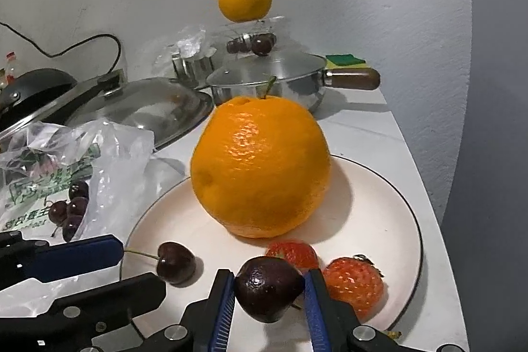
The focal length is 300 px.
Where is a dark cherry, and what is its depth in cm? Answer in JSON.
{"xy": [267, 288], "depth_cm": 11.1}
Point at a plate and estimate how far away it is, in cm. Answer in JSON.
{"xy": [397, 222], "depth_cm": 17.5}
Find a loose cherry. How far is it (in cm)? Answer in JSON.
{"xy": [176, 264], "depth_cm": 17.4}
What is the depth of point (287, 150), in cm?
15.7
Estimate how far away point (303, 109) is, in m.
0.177
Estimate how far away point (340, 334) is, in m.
0.079
